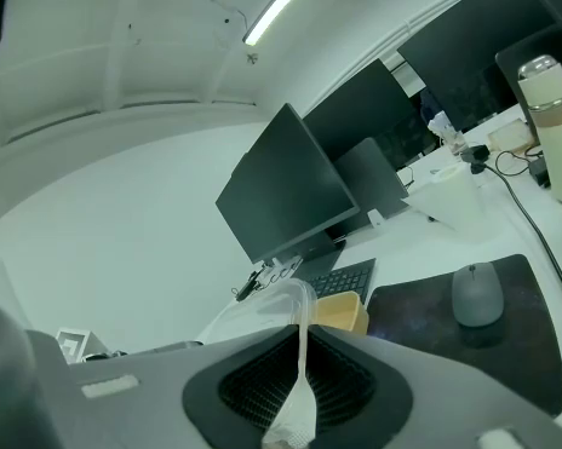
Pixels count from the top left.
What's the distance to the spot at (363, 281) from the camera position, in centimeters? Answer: 32.6
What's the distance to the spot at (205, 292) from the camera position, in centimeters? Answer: 159.5
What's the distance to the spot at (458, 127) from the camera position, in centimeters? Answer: 41.4
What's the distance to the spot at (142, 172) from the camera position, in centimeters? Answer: 170.7
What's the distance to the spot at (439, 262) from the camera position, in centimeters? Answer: 23.7
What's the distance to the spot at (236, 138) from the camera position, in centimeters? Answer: 262.0
